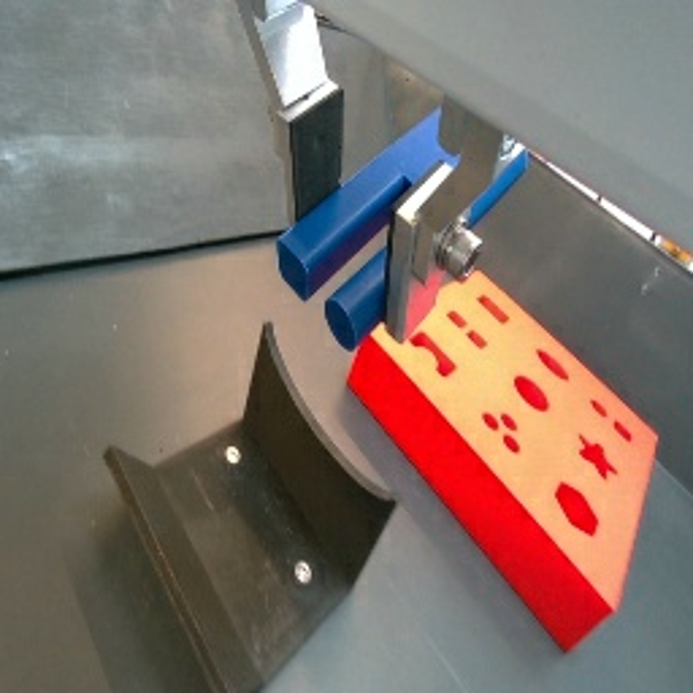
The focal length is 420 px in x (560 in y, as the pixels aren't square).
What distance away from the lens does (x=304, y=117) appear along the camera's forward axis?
12.8 cm

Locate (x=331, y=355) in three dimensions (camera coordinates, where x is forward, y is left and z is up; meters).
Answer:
(0.404, 0.007, -0.007)

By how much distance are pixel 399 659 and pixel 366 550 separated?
0.057 m

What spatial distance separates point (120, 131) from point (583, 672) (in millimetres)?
496

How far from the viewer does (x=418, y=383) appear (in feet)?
1.112

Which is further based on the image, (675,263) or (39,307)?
(675,263)

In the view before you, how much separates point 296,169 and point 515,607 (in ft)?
0.952

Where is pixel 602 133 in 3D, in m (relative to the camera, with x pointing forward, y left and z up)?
(0.060, -0.038, 0.023)

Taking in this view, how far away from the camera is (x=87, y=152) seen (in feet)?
1.181

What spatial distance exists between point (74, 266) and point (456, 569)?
35.7 cm

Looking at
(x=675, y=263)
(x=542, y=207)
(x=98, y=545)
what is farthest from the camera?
(x=542, y=207)

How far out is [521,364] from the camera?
41.7cm

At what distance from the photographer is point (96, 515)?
0.243 m

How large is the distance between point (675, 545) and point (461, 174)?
472mm

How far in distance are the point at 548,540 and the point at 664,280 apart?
34.9cm

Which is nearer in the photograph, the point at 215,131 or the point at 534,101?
the point at 534,101

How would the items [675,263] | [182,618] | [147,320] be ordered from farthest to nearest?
[675,263]
[147,320]
[182,618]

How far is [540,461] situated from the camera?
334mm

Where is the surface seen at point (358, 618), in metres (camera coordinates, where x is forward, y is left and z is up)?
(0.261, -0.013, -0.127)

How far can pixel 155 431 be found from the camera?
11.37 inches

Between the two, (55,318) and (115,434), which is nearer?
(115,434)

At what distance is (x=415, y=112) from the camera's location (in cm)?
64.9

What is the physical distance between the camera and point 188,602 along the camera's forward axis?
19.9 centimetres
